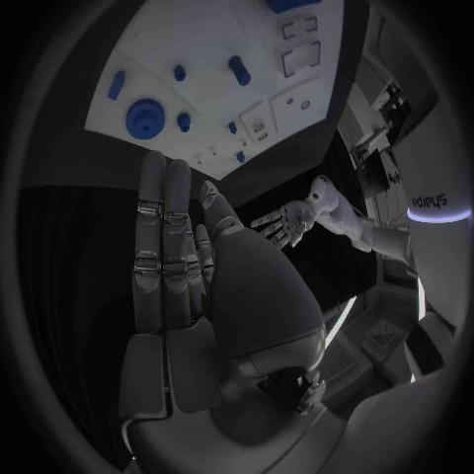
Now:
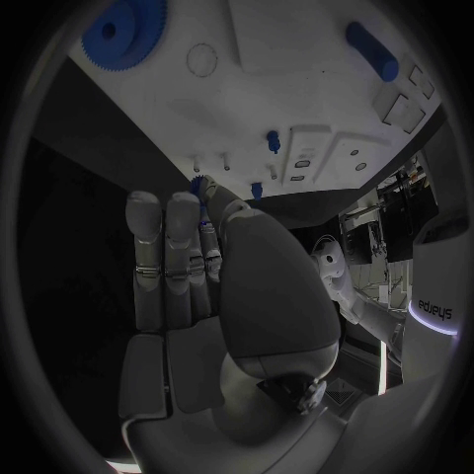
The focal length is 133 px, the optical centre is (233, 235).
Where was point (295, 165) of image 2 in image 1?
[255, 131]
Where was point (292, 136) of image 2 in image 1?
[241, 119]
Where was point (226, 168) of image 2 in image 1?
[214, 154]
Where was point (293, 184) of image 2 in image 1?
[263, 141]
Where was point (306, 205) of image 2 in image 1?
[290, 151]
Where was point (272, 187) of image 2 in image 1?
[250, 150]
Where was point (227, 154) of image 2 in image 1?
[213, 146]
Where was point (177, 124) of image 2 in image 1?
[182, 146]
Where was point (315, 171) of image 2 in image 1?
[273, 125]
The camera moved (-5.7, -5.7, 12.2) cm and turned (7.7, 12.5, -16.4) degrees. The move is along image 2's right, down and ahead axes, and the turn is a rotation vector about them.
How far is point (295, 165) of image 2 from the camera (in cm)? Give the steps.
Match in image 1: (255, 131)
Lens distortion: too large to triangulate
Depth ~ 17.5 cm
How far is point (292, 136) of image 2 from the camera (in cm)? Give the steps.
Match in image 1: (241, 119)
Lens distortion: too large to triangulate
Depth ~ 12.8 cm
